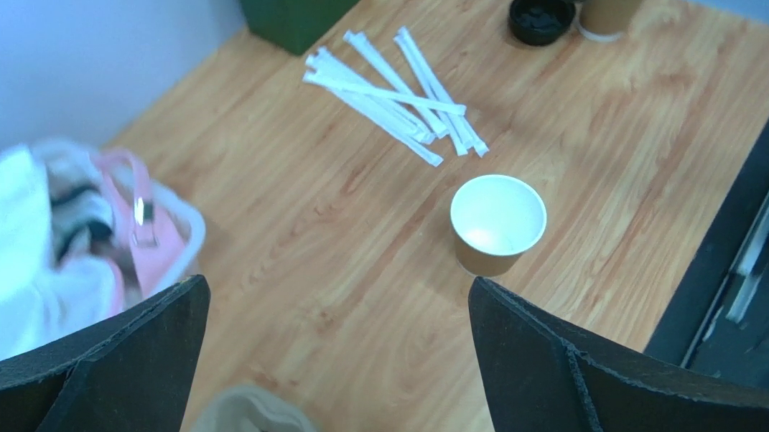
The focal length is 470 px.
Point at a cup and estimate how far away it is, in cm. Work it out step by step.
Position in the image: (498, 217)
Endpoints: (453, 230), (546, 218)
Apparent size = sqrt((546 - 453)**2 + (230 - 218)**2) = 94 px
True size ~ 8.7 cm
Distance = focal length * true size / apparent size = 470 * 8.7 / 94 = 43.5 cm
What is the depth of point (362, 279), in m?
0.525
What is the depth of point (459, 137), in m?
0.599
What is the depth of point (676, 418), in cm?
5.9
